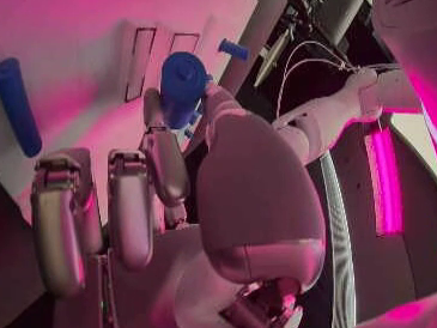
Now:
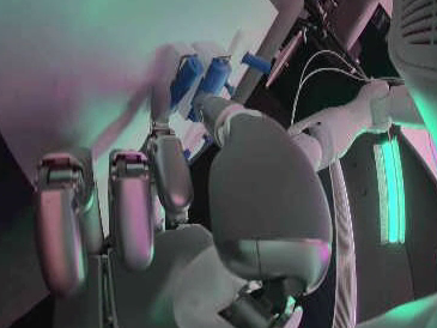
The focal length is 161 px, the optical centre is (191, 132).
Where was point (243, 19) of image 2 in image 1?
[217, 3]
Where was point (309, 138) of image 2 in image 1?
[295, 130]
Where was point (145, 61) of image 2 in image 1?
[105, 39]
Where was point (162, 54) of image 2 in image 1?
[124, 33]
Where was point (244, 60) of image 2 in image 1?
[225, 49]
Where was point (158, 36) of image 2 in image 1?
[117, 12]
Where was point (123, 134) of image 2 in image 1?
[90, 121]
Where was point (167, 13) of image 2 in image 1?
out of view
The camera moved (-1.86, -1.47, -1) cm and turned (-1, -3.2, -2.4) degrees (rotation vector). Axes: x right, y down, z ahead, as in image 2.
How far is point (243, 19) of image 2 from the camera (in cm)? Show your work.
In image 1: (217, 3)
Lens distortion: too large to triangulate
Depth by eye ≈ 17.8 cm
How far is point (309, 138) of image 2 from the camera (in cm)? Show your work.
In image 1: (295, 130)
Lens distortion: too large to triangulate
Depth by eye ≈ 31.5 cm
